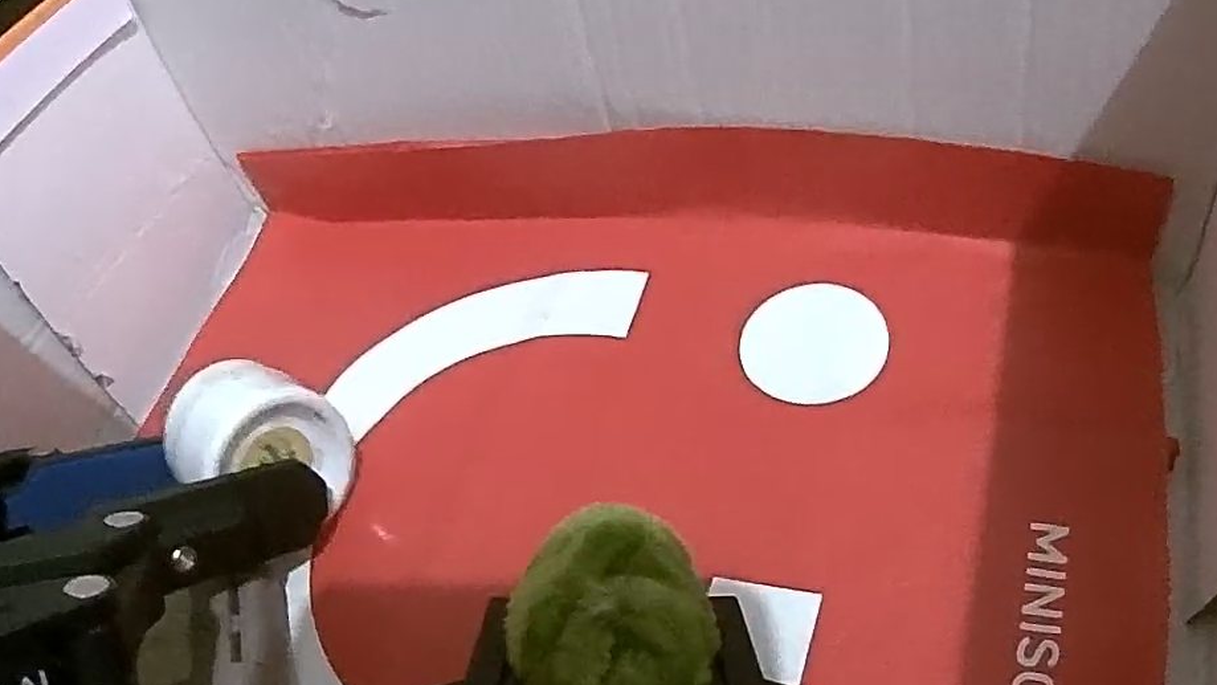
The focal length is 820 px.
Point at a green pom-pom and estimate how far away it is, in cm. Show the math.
Pixel: (615, 636)
Edges: (526, 569), (709, 683)
Size in the image = sqrt((709 - 526)^2 + (683 - 569)^2) = 216 px
Actual size ≈ 2.7 cm
Distance from the camera = focal length * actual size / size in the image = 820 * 2.7 / 216 = 10.2 cm
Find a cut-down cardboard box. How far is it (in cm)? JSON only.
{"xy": [1078, 260], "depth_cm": 15.9}
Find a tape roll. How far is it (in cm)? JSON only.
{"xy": [240, 415], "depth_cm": 14.9}
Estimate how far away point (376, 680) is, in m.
0.149
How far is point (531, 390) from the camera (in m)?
0.183
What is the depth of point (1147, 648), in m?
0.113
